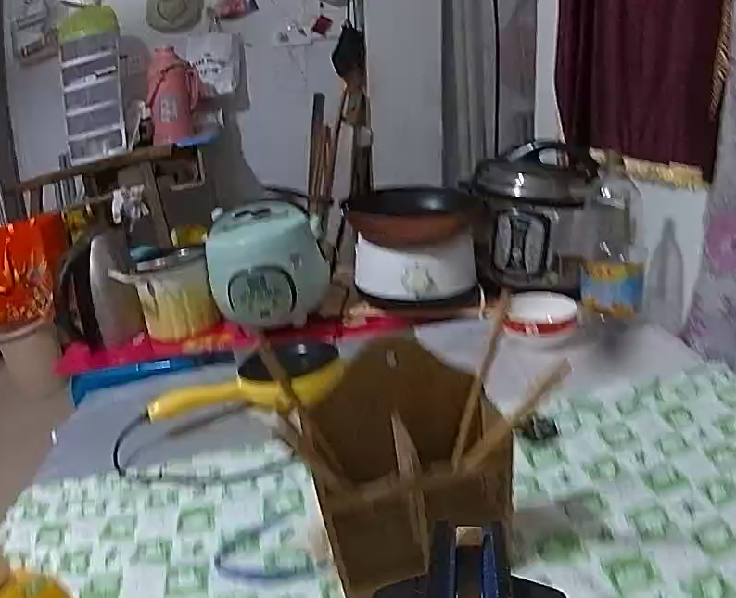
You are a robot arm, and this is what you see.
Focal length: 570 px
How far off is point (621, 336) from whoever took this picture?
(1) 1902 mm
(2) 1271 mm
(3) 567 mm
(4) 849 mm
4
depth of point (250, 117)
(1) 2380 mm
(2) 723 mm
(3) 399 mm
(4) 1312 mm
1
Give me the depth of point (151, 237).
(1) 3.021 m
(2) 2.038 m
2
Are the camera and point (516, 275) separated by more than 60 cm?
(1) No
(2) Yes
2
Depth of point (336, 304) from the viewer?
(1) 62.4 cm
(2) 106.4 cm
2
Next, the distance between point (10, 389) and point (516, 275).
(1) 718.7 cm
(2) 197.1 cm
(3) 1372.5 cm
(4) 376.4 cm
2
